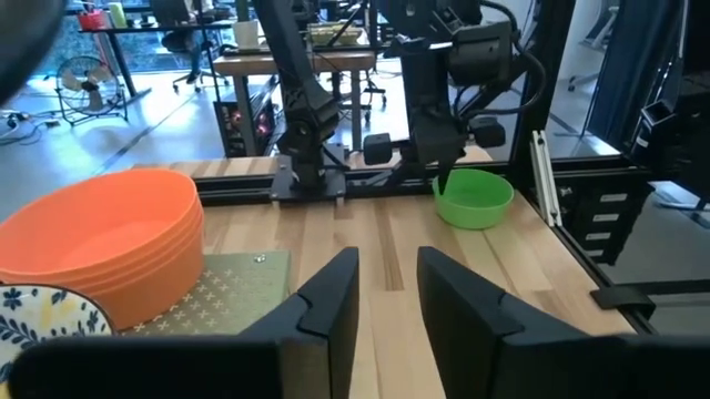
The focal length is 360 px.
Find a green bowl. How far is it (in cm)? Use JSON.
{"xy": [472, 215], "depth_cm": 51.3}
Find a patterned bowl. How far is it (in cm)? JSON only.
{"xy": [48, 311], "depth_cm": 15.8}
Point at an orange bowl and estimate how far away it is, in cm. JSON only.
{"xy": [104, 220], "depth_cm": 27.0}
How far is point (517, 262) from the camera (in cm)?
46.7
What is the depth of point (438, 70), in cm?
43.5
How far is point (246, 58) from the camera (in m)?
1.746
